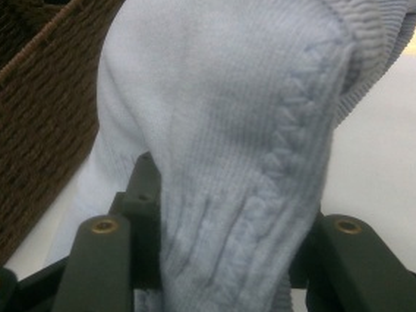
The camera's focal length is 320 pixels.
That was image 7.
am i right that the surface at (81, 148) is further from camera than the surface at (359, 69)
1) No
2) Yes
2
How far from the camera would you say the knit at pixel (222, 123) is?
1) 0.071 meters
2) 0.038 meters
1
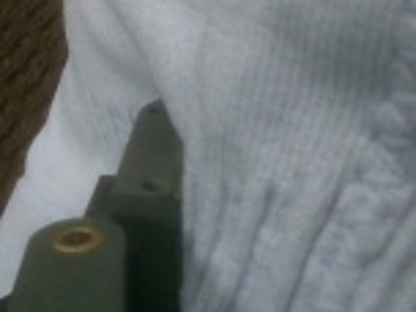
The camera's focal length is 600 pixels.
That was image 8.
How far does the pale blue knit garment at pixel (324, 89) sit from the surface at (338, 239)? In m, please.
0.018 meters
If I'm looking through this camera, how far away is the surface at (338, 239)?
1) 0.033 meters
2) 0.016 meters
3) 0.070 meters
3
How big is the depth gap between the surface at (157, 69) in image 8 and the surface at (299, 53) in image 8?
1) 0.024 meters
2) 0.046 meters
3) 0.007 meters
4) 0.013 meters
1
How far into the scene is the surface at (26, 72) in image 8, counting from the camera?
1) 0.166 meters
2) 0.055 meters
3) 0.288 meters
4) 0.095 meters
3
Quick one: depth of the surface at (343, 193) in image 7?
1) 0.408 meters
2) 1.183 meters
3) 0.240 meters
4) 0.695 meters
3
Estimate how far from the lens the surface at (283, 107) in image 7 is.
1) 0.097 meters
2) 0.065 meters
2
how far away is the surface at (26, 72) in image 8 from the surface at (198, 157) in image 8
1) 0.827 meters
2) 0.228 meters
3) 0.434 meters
2
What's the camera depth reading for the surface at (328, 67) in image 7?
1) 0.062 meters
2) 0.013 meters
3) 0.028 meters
1
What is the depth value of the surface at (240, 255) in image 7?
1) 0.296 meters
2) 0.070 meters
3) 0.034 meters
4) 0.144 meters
2
